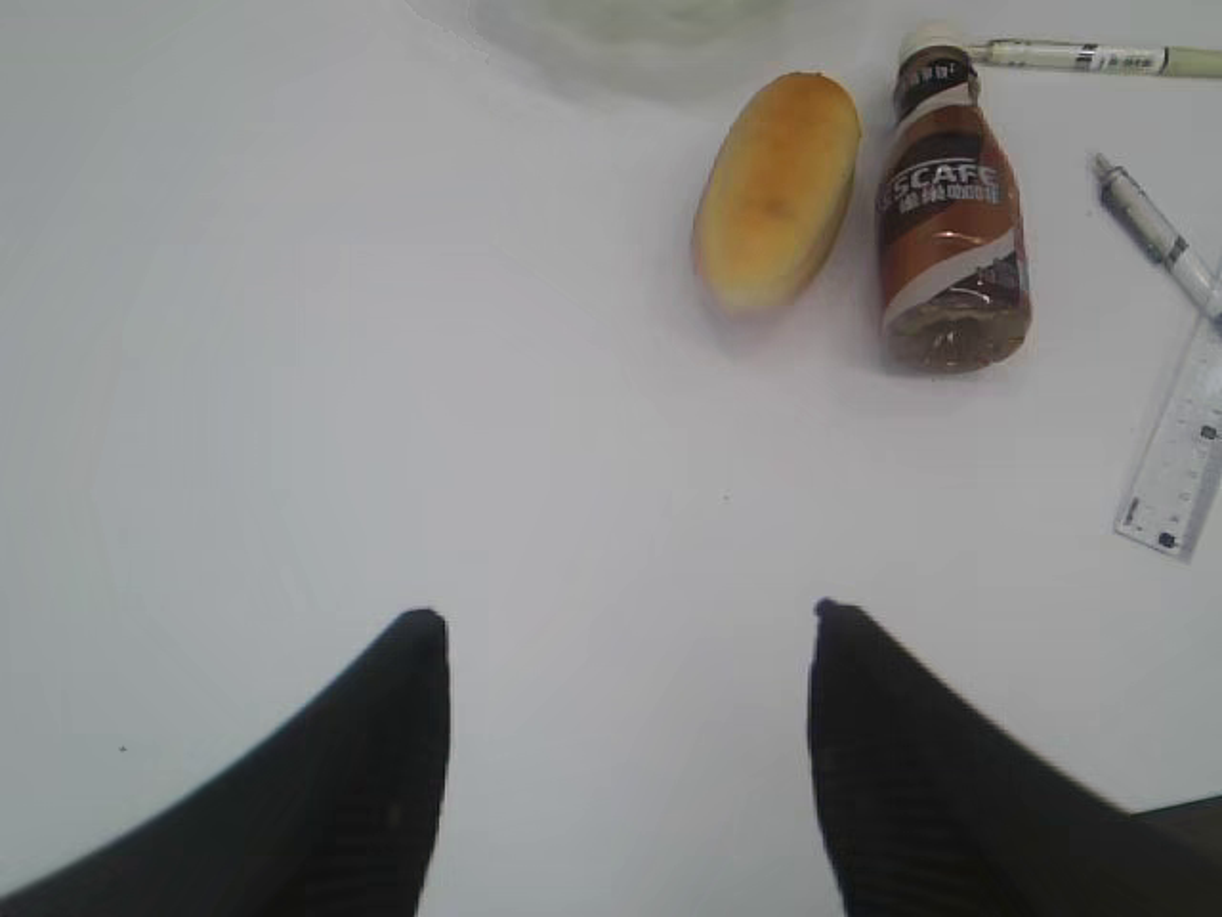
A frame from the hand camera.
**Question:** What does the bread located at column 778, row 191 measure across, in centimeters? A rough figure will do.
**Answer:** That'd be about 6cm.

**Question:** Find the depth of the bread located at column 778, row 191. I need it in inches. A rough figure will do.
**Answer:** The bread located at column 778, row 191 sits about 14in away.

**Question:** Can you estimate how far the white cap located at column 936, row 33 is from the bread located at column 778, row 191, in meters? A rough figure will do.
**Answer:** About 0.13m.

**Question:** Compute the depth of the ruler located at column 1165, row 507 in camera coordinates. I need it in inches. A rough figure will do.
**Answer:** Estimated at 15in.

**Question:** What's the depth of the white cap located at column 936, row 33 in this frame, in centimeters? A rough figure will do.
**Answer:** 43cm.

